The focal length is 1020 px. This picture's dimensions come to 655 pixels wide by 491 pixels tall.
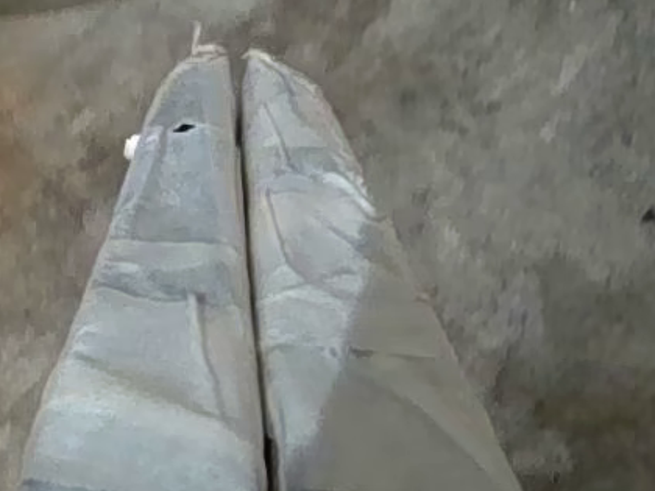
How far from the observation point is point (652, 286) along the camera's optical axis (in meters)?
0.742

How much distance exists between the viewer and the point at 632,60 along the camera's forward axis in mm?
784

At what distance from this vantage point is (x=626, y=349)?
28.63 inches

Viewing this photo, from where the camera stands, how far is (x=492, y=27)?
0.772 meters

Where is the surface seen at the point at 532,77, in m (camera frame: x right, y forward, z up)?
(0.146, 0.767, 0.125)

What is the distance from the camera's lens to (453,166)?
0.739m

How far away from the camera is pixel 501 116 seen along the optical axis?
0.755m

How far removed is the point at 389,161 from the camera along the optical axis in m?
0.730

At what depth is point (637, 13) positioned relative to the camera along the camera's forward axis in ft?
2.608

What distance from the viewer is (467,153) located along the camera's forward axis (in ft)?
2.436

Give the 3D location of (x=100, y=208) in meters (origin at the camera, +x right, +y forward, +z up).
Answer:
(-0.156, 0.681, 0.026)
